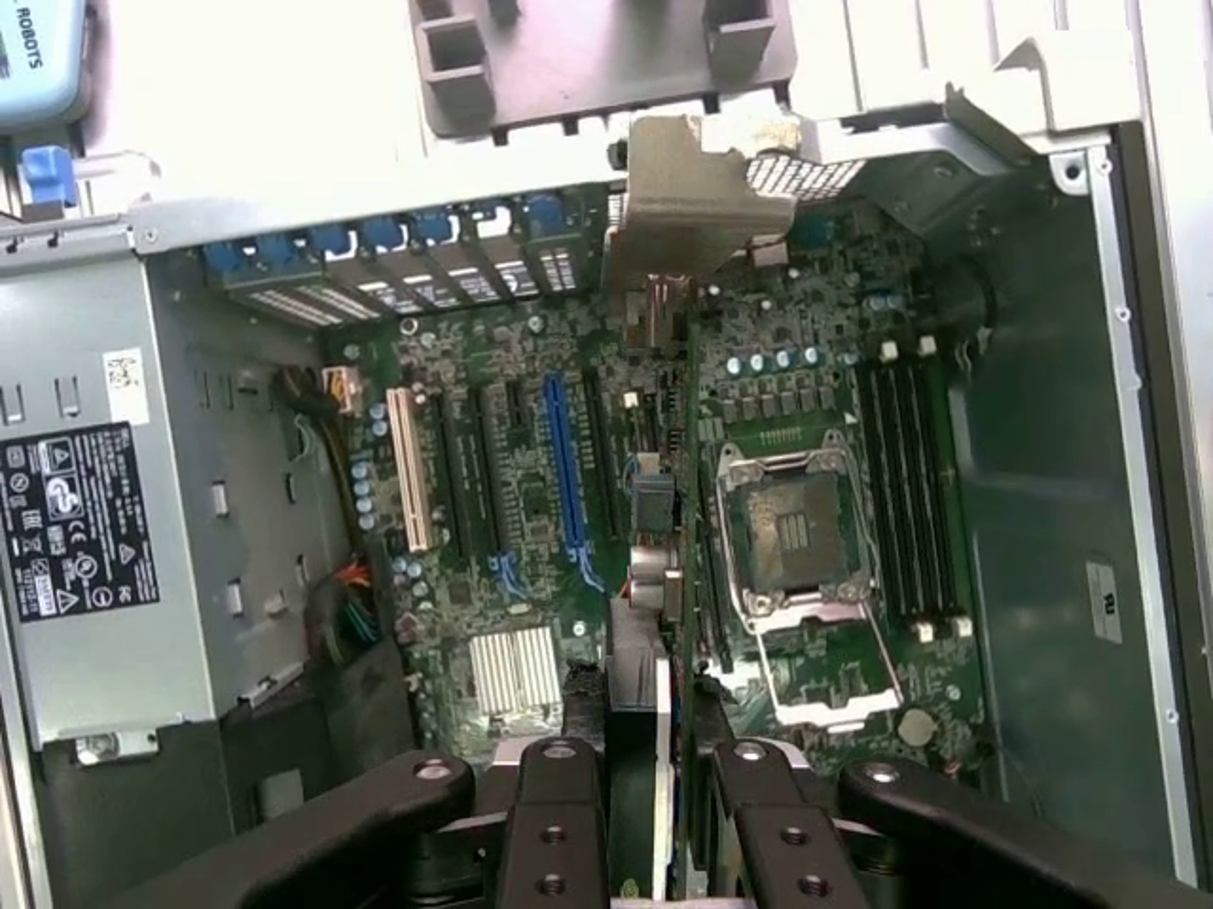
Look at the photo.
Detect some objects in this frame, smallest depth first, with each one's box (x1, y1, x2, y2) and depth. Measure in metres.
1. black RAM slot: [910, 362, 957, 614]; 0.395 m
2. silver heatsink: [470, 627, 561, 716]; 0.396 m
3. black RAM slot: [889, 364, 944, 617]; 0.396 m
4. black RAM slot: [857, 367, 915, 619]; 0.396 m
5. black RAM slot: [582, 367, 624, 540]; 0.397 m
6. black RAM slot: [430, 394, 468, 559]; 0.398 m
7. black RAM slot: [468, 386, 508, 555]; 0.399 m
8. green motherboard: [330, 203, 986, 771]; 0.400 m

